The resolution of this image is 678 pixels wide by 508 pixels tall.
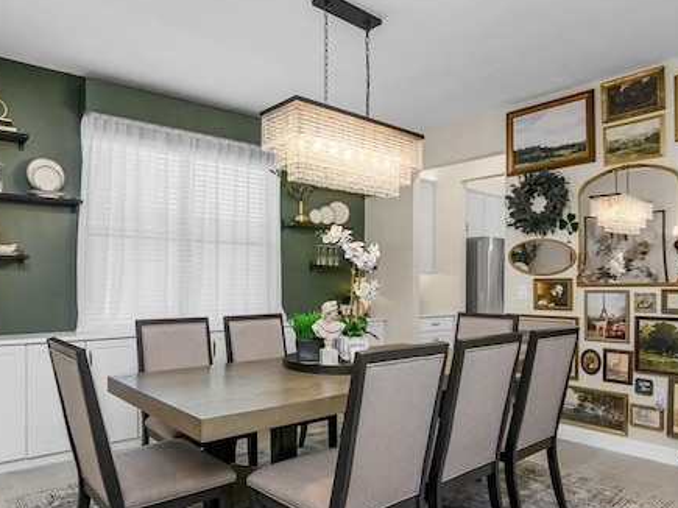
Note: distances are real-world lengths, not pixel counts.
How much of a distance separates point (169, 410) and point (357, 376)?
787 mm

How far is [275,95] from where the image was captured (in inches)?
172

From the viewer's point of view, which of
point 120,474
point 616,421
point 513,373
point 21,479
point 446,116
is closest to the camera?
point 120,474

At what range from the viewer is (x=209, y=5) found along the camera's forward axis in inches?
115

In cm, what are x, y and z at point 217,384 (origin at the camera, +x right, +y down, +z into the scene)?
(-57, 61, 236)

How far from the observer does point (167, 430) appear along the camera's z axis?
2.66 meters

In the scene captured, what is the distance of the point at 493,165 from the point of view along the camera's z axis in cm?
598

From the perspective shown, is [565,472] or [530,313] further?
[530,313]

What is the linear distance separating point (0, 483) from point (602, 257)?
4.43 metres

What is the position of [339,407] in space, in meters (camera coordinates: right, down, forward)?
(0.00, 0.65, 2.15)

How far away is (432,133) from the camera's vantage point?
535cm

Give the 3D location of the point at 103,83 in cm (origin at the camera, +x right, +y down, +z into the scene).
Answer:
(-180, -129, 390)

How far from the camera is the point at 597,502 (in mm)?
2957

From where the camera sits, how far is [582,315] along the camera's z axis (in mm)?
4224

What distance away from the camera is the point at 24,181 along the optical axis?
3.61m

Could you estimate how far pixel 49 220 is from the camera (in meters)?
3.70

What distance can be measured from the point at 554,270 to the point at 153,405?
349cm

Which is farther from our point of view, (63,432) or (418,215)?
(418,215)

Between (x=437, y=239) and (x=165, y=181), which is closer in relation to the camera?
(x=165, y=181)

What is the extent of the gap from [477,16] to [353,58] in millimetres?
874

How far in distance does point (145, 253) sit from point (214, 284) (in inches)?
26.3

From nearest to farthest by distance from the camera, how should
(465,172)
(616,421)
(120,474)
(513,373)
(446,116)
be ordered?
(120,474), (513,373), (616,421), (446,116), (465,172)

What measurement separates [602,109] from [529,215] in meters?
0.94
